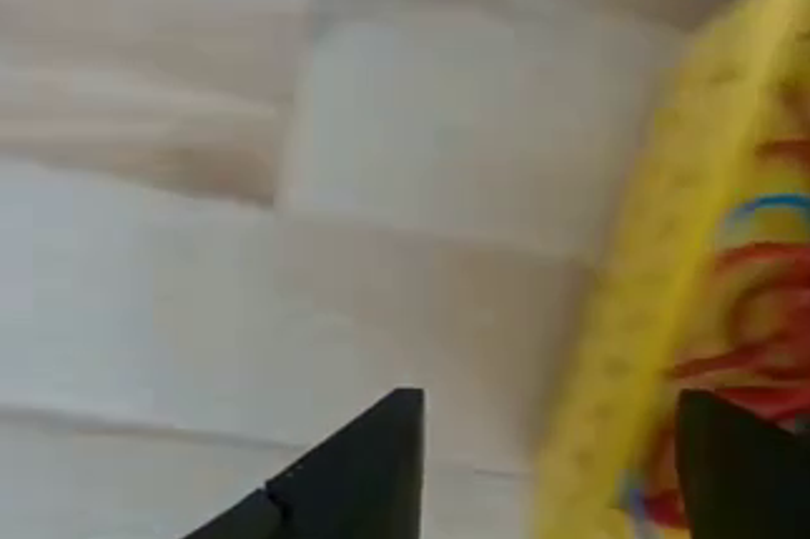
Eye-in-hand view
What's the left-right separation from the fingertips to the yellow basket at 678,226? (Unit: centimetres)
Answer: My estimate is 1.3 centimetres to the right.
